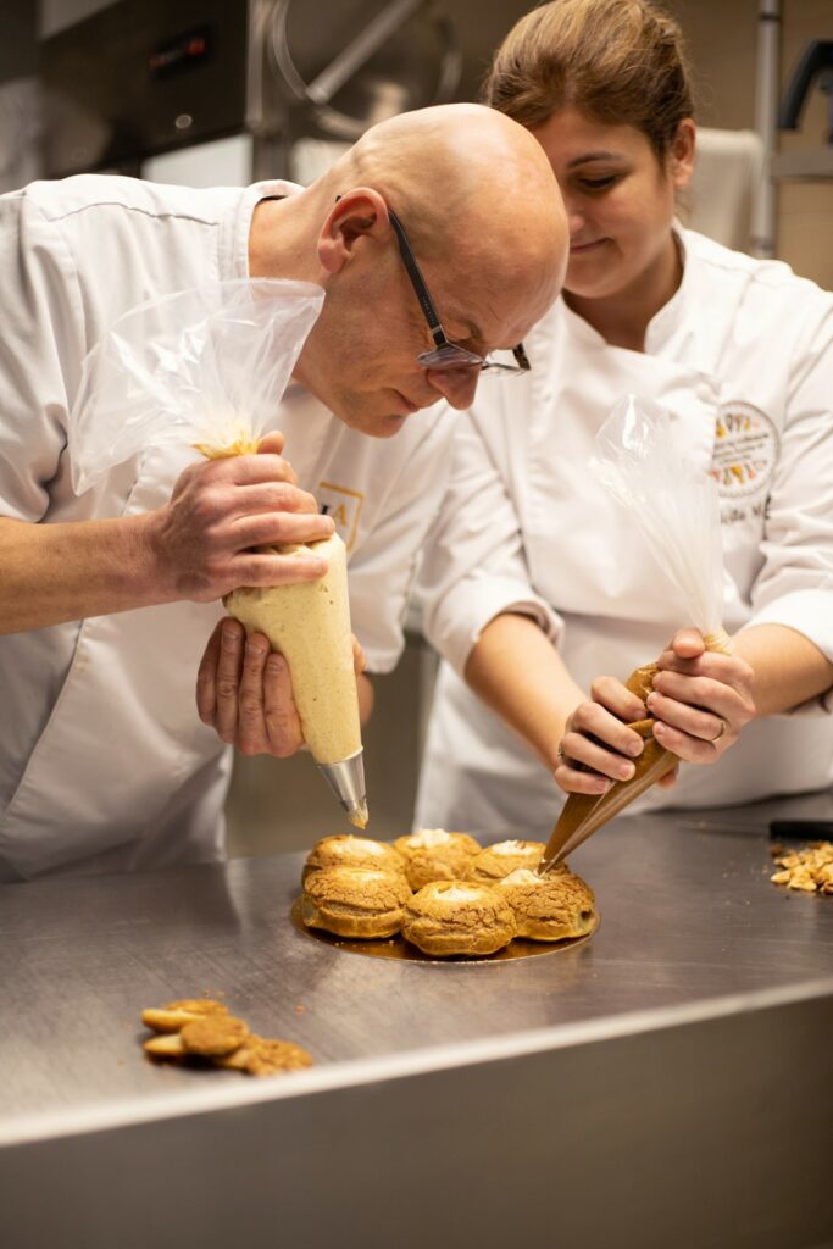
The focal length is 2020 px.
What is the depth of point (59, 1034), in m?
1.327
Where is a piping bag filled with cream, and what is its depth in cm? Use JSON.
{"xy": [226, 414], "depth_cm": 147.7}
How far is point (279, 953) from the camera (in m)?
1.486
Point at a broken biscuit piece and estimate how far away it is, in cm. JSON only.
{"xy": [266, 1056], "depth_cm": 128.5}
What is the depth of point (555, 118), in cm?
176.9
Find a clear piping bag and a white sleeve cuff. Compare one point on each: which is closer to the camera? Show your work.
Clear piping bag: pixel (681, 556), depth ≈ 159.4 cm
White sleeve cuff: pixel (479, 611), depth ≈ 189.4 cm
Comparison: 159.4 < 189.4
Answer: clear piping bag
